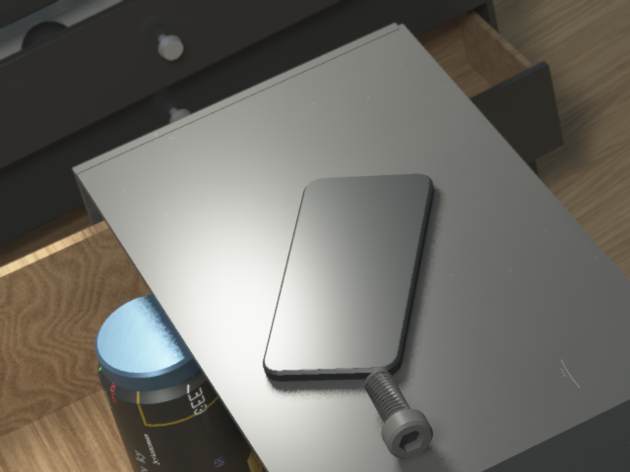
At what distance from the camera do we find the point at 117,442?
165.0cm

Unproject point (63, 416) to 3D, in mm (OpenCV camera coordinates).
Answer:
(-157, 113, 1677)

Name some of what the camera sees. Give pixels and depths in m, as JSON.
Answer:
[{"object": "jar", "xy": [164, 397], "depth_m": 1.497}, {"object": "bolt", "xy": [398, 417], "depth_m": 1.364}]

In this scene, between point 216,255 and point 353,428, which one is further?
point 216,255

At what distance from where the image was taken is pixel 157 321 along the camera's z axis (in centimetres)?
151.7

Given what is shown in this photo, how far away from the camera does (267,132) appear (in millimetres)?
1595

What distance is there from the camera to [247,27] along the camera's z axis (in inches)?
119.93

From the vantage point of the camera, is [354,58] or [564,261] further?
[354,58]

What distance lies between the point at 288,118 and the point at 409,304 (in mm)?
196

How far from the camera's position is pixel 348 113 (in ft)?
5.223

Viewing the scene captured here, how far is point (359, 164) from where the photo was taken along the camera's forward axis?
1555 mm

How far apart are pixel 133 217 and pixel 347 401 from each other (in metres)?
0.215

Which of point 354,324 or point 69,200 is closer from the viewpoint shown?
point 354,324

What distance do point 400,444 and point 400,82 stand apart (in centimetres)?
30.6

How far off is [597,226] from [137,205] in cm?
184.0

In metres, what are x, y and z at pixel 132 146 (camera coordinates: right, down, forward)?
(-0.109, -0.054, 1.610)

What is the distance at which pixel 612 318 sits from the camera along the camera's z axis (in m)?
1.421

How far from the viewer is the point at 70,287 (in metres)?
1.631
